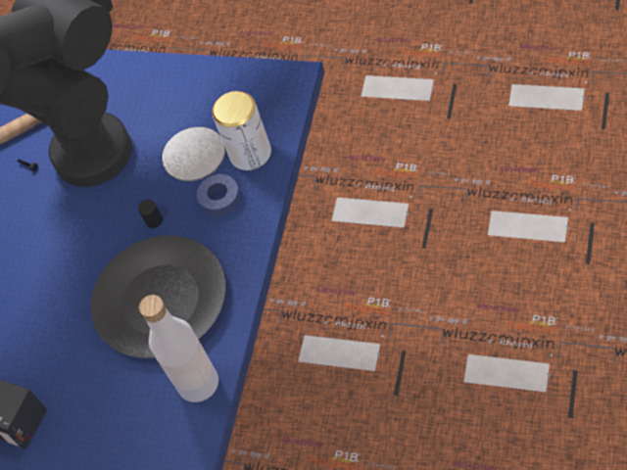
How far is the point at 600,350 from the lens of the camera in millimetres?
2550

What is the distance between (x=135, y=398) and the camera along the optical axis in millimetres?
1715

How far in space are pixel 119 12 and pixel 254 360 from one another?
114.9 centimetres

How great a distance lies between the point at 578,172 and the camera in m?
2.784

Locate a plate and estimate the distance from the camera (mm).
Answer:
(164,276), 1807 mm

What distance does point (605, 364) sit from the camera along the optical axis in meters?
2.531

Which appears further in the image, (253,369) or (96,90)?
(253,369)

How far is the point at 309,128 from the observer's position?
6.350 feet

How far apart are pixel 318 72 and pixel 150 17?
1.417 metres

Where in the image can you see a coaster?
(193, 154)

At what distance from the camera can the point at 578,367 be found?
253.8 cm

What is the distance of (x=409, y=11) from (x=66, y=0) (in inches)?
61.04

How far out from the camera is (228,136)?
1.810m

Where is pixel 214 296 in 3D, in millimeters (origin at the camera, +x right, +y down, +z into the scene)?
(-144, 89, 1764)

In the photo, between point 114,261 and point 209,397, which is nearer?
point 209,397

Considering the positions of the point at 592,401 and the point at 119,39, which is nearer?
the point at 592,401

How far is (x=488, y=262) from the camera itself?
2703 mm

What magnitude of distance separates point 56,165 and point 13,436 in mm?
457

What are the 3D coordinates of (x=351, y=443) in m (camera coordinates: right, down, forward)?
(0.079, 0.434, 2.539)
